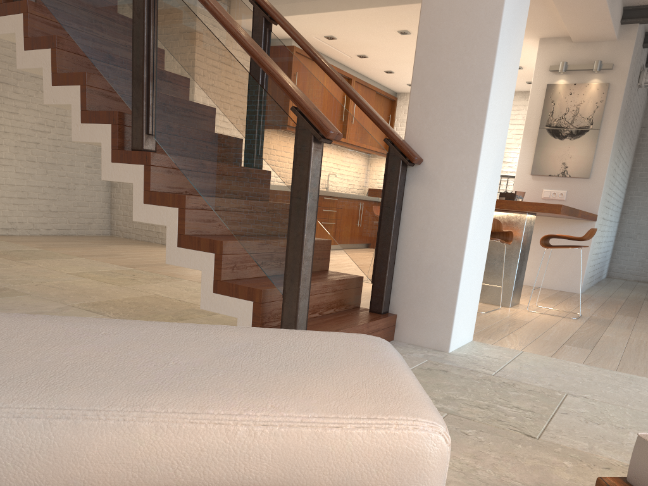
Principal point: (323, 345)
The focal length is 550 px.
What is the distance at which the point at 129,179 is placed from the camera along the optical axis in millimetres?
2854

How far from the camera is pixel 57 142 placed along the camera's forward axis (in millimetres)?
6943

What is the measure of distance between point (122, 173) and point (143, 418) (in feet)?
8.27

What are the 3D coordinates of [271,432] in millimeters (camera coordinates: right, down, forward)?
(-70, 115, 731)

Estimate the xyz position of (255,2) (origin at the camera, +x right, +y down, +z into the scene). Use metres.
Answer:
(-0.42, -2.10, 3.37)

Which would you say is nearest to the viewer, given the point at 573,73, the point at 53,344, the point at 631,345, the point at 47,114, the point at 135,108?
the point at 53,344

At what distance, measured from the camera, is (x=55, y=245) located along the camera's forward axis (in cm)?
614

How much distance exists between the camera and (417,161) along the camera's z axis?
3.00 m

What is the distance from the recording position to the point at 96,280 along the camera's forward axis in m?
4.31

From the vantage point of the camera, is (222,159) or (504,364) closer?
(222,159)

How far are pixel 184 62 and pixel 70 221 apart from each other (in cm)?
546

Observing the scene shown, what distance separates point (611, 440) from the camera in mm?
2087

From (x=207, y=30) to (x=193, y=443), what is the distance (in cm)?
240

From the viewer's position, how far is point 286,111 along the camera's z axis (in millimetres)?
3379

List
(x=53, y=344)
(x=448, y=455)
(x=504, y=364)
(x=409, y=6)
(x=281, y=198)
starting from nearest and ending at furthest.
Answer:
(x=448, y=455), (x=53, y=344), (x=281, y=198), (x=504, y=364), (x=409, y=6)

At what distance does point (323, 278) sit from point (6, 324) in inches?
88.6

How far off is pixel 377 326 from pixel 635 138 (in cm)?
739

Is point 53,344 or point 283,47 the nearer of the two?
point 53,344

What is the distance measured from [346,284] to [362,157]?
73cm

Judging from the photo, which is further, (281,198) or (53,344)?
(281,198)

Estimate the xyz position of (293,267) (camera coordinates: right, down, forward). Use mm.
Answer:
(-132, -344, 2421)

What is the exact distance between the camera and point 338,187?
3281 mm

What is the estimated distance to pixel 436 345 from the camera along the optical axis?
3.18 metres
